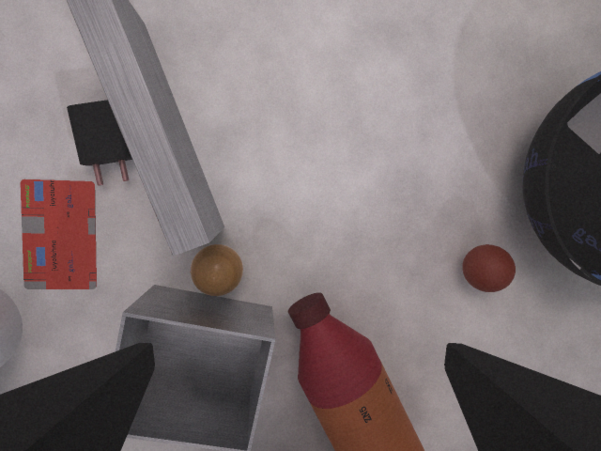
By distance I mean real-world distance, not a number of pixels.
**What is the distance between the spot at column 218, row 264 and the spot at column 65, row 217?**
13.1 cm

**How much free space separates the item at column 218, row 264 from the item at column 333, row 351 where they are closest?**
4.3 cm

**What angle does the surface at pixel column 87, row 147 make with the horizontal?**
0 deg

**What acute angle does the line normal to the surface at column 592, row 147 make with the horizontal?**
90 deg

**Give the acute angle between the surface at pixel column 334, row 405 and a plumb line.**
65 deg

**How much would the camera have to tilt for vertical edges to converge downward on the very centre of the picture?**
8 deg

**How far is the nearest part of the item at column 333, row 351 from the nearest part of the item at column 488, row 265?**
9.7 cm

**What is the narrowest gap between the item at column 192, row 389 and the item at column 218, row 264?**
0.6 cm

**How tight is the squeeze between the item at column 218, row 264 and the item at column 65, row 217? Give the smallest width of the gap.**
7.9 cm

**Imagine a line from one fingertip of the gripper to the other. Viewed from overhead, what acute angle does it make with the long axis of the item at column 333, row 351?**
64 deg

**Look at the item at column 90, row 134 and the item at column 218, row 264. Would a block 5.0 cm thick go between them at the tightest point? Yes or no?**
yes

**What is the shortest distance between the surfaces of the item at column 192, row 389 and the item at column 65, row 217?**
4.4 cm

